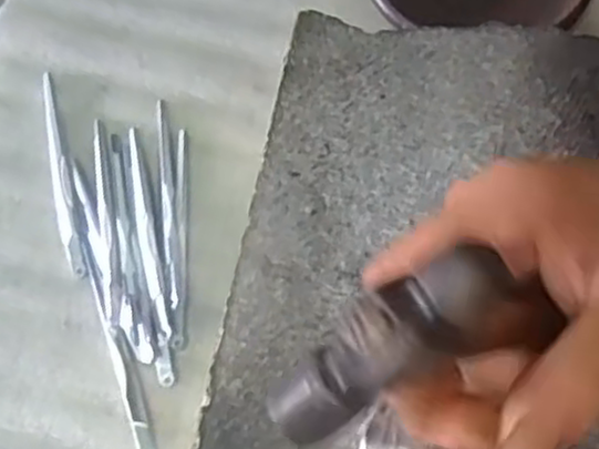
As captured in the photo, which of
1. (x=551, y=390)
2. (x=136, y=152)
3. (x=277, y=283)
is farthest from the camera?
(x=136, y=152)

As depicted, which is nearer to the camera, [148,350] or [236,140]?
[148,350]

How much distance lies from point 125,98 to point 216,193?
0.219 ft

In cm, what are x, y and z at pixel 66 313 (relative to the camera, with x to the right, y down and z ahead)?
(-10.4, 3.9, 36.1)

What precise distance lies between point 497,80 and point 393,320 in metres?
0.193

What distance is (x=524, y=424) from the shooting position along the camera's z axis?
7.53 inches

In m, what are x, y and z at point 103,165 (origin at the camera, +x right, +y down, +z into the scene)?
(-0.092, -0.027, 0.378)

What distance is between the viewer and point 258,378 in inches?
11.70

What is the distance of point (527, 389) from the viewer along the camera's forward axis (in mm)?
195

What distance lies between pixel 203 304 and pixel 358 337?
198 mm

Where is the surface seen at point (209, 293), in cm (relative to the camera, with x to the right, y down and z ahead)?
(-4.0, 3.1, 36.2)

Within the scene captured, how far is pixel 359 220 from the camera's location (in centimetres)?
31.5

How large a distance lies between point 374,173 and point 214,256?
3.52 inches

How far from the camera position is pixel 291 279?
30.8cm

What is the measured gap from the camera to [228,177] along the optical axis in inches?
14.98

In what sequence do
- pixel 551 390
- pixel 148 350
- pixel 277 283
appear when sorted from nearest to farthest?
pixel 551 390 → pixel 277 283 → pixel 148 350

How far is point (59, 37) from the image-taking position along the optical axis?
401 mm

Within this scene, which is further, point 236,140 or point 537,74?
point 236,140

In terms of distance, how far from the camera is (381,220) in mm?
315

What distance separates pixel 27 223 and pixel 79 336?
0.059 metres

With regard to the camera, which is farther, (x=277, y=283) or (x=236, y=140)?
(x=236, y=140)

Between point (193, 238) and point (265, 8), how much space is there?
0.125 m

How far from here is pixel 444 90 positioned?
0.331 meters
